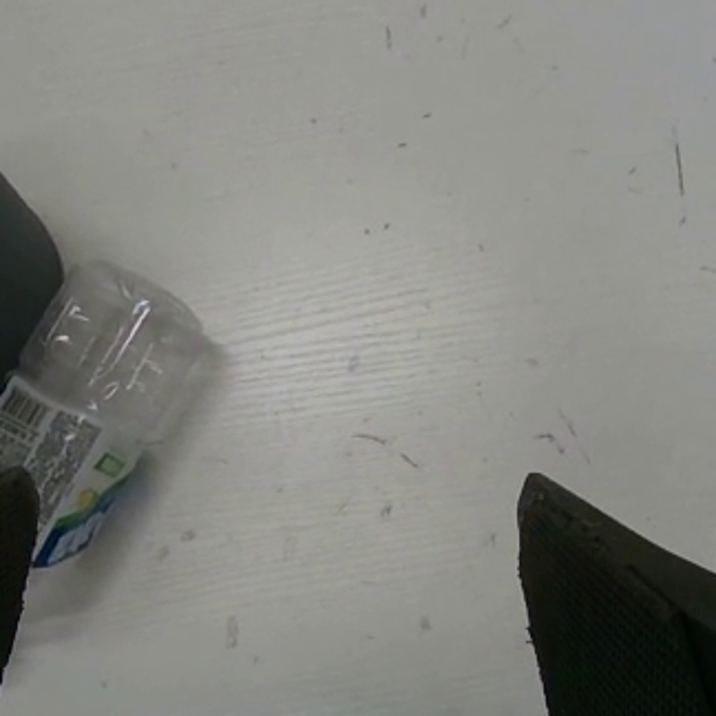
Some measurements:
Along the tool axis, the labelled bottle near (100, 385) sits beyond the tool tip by 17.4 centimeters.
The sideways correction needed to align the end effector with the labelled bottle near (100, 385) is 9.2 centimeters left.
